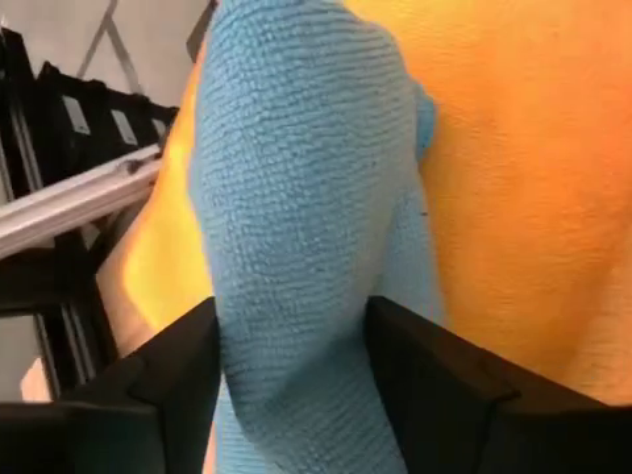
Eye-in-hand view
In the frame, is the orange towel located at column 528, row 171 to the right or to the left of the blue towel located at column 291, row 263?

Right.

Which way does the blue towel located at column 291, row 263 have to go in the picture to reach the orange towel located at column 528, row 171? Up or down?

Up.

